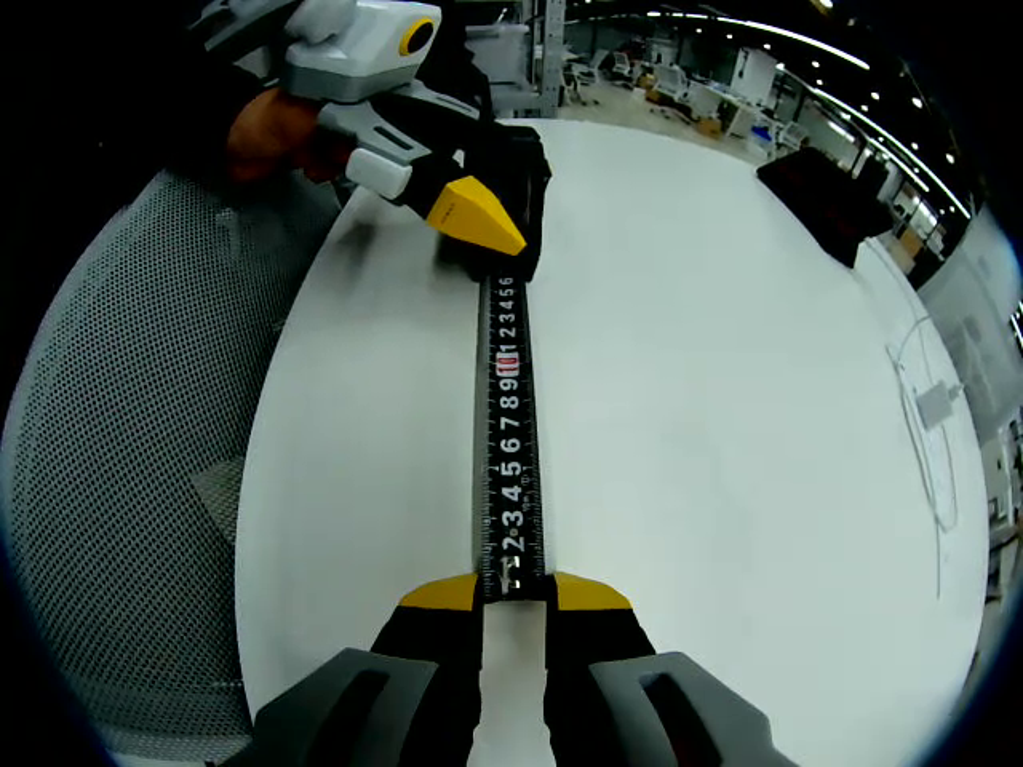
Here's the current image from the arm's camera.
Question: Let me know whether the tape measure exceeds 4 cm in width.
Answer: Nope

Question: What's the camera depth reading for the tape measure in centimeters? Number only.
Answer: 12.4

